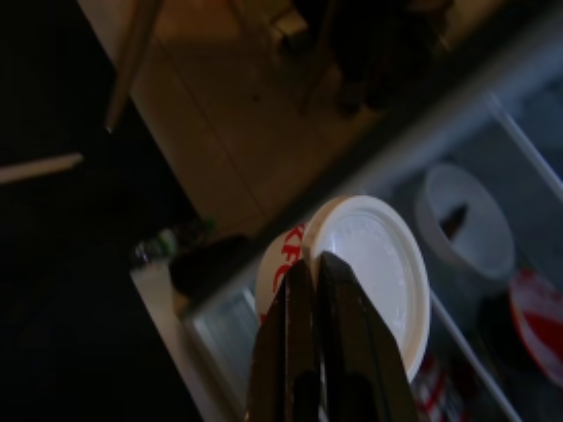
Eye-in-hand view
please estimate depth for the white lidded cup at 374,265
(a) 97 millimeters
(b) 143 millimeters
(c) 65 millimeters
(b) 143 millimeters

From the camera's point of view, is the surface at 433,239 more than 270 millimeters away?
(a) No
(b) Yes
(b) Yes

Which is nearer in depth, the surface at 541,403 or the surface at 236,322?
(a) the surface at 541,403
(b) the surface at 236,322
(a) the surface at 541,403

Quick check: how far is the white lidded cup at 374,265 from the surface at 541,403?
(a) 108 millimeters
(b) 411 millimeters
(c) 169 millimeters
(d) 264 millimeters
(b) 411 millimeters

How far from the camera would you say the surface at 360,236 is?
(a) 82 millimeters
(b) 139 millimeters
(b) 139 millimeters

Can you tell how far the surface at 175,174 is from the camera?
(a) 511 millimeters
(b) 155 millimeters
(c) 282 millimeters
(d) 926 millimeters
(d) 926 millimeters

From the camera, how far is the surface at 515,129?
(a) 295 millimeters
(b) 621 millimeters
(a) 295 millimeters

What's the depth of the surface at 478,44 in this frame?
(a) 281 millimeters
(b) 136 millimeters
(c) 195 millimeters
(c) 195 millimeters

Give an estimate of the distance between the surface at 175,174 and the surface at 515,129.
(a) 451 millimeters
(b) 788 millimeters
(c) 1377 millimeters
(b) 788 millimeters

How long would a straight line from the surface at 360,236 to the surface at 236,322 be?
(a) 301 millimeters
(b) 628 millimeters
(b) 628 millimeters

